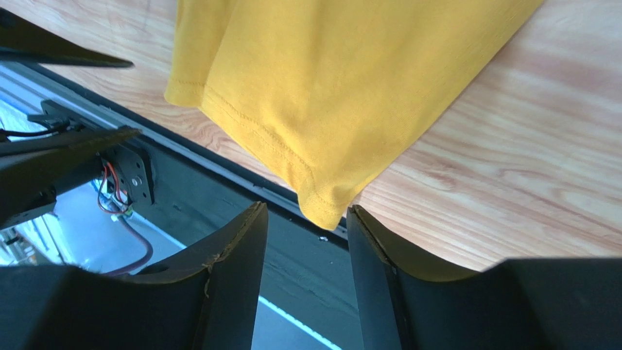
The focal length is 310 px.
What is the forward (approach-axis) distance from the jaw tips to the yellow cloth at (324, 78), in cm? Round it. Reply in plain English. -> The along-axis distance from the fingertips to the yellow cloth at (324, 78) works out to 7 centimeters.
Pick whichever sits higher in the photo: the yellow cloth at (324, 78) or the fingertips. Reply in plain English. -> In the photo, the yellow cloth at (324, 78) appears higher than the fingertips.
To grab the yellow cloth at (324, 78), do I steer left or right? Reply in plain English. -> Horizontally, the yellow cloth at (324, 78) is offset from the gripper to the right.
